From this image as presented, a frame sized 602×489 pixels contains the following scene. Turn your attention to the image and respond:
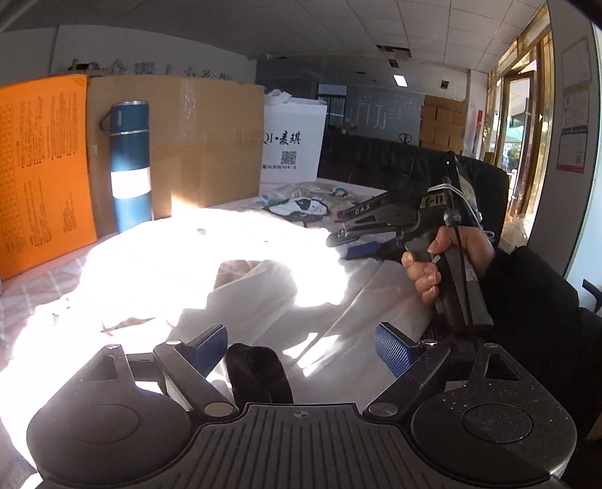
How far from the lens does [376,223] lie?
0.952 ft

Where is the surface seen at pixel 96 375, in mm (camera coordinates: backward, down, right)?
(-67, 38, -66)

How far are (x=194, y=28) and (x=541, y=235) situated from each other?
492.2cm

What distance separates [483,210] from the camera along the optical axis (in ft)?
4.47

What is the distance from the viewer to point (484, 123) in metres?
3.60

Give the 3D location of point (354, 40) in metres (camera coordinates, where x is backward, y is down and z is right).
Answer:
(-3.502, -3.574, 0.852)

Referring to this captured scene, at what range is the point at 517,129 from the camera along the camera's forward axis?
2.55 m

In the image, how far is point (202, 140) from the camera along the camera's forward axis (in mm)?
500

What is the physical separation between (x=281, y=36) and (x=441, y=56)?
2.68m

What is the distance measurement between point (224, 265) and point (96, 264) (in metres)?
0.17

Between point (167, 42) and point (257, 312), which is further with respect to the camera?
point (167, 42)

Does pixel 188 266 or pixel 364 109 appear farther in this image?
pixel 364 109

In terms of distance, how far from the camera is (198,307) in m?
0.23

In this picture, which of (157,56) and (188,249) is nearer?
(188,249)

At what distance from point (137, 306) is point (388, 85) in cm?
643.4

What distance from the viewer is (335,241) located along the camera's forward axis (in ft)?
1.08

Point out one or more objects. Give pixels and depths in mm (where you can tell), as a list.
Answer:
- blue thermos (129,166): 334 mm
- dark sofa (383,158): 1632 mm
- cardboard box (195,139): 488 mm
- sunlit white cloth (263,286): 279 mm
- white paper bag (291,139): 738 mm
- dark strap (259,372)

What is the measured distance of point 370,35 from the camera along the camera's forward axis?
125.07 inches
